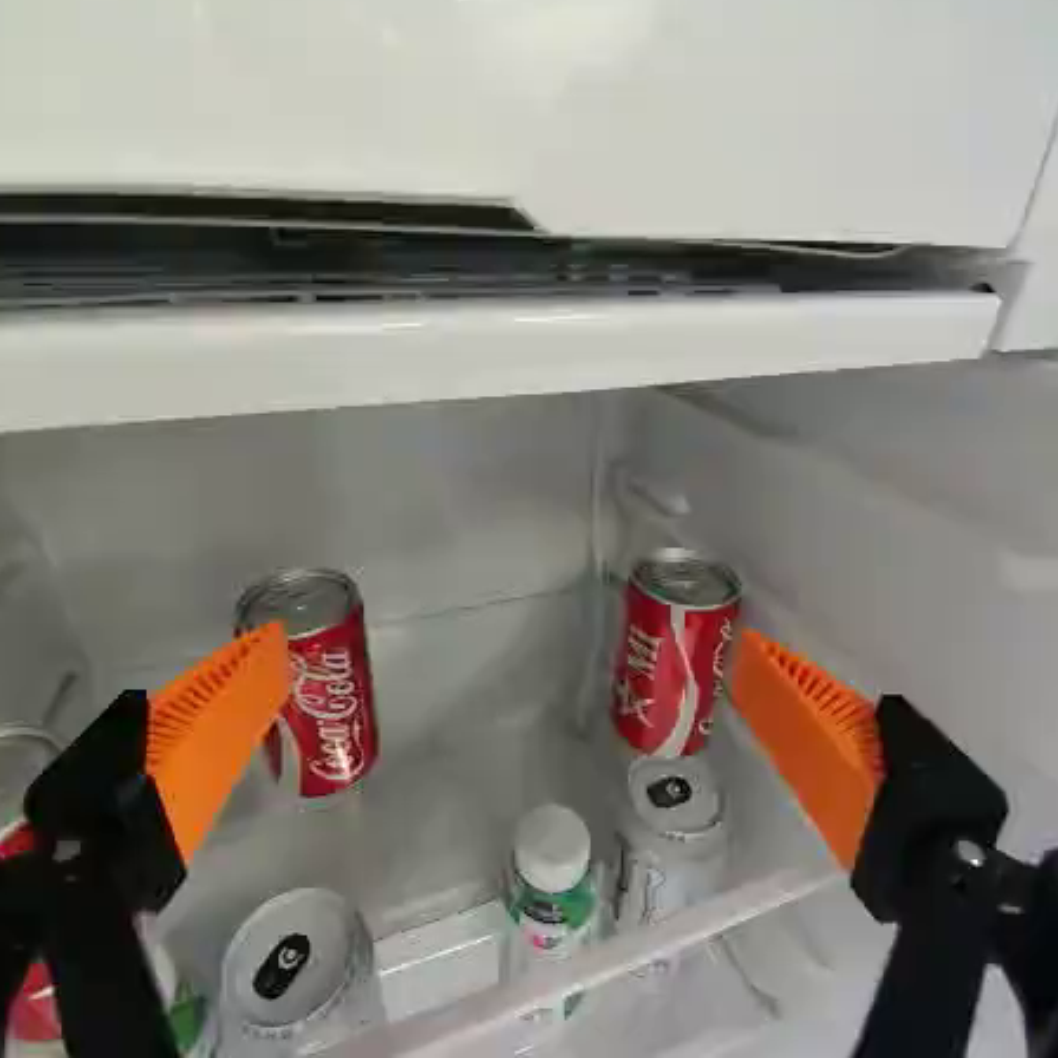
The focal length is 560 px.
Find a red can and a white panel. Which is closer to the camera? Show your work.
Red can: at (317, 709), depth ≈ 25.6 cm
White panel: at (449, 102), depth ≈ 8.1 cm
Comparison: 8.1 < 25.6
Closer: white panel
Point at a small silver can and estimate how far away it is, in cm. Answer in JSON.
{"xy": [674, 834], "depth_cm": 29.3}
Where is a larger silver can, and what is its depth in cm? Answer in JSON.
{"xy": [298, 967], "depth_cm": 23.6}
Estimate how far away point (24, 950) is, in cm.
10.2
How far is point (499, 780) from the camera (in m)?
0.464
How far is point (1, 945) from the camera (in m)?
0.101
